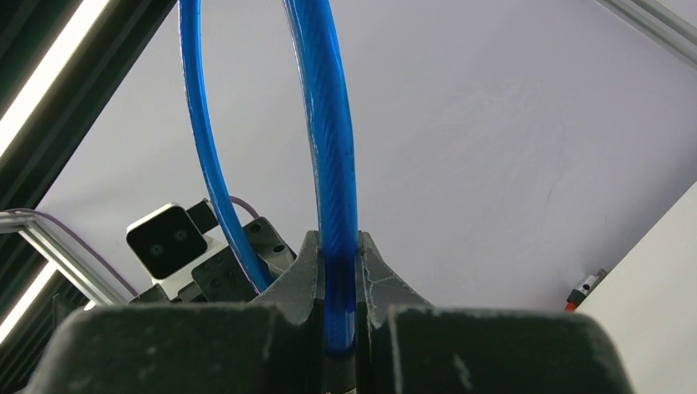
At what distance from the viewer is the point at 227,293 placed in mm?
227

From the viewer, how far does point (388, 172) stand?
65.9 cm

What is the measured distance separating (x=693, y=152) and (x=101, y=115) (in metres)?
1.08

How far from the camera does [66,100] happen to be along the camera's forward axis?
1.78 metres

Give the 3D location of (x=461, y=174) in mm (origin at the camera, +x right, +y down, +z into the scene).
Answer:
(201, -41, 642)

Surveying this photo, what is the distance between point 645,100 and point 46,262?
333.7 cm

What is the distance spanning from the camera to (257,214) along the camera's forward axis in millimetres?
689

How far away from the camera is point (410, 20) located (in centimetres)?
64.3

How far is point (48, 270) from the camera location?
2.57 m

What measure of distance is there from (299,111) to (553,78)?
451 mm

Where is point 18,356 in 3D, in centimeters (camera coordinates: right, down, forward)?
(-273.4, 132.0, 295.3)

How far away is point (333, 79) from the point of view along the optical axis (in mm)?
100

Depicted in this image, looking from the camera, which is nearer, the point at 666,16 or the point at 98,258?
the point at 666,16

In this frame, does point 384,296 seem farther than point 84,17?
No

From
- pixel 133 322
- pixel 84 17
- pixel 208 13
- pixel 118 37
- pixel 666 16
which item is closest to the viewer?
pixel 133 322

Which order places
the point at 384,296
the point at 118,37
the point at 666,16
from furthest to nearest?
1. the point at 118,37
2. the point at 666,16
3. the point at 384,296

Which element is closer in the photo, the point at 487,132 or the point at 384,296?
the point at 384,296

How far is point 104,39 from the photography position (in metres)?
1.70

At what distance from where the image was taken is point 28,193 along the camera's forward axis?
6.448ft

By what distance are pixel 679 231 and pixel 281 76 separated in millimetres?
680

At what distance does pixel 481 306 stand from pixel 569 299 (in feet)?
0.47

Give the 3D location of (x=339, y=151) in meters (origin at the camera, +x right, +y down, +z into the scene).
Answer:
(-0.003, -0.013, 0.105)

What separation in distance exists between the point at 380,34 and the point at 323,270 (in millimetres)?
639
